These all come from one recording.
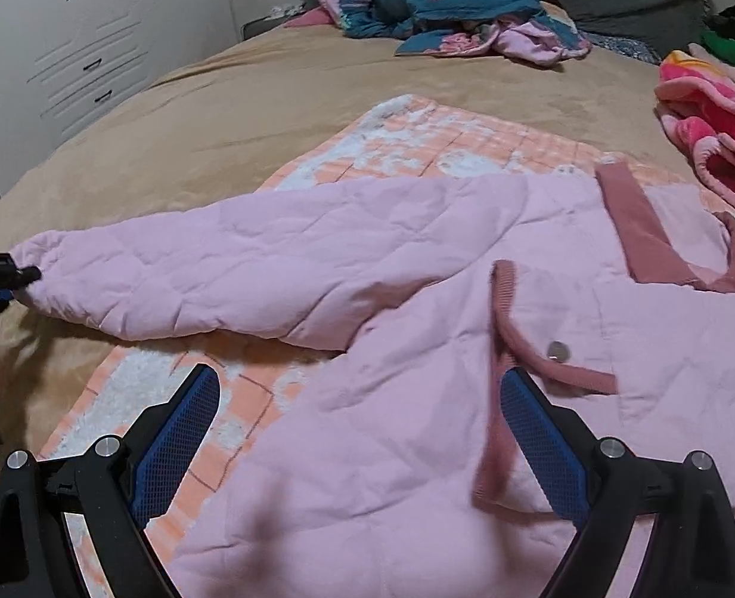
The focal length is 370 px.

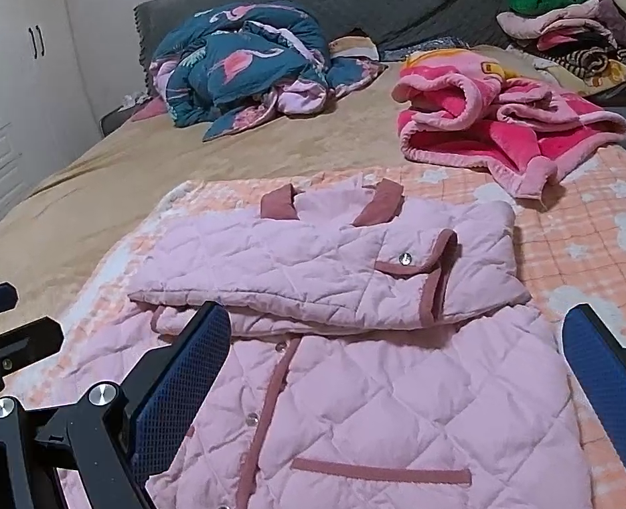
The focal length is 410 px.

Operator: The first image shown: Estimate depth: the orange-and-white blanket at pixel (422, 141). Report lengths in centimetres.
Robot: It's about 44.2 cm away.
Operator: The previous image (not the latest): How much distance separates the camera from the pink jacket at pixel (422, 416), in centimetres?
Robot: 18.7 cm or so.
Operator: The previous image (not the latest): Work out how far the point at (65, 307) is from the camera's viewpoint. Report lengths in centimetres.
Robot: Around 25.4 cm.
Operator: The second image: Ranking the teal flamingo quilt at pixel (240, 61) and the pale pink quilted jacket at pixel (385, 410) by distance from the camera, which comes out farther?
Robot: The teal flamingo quilt lies farther out.
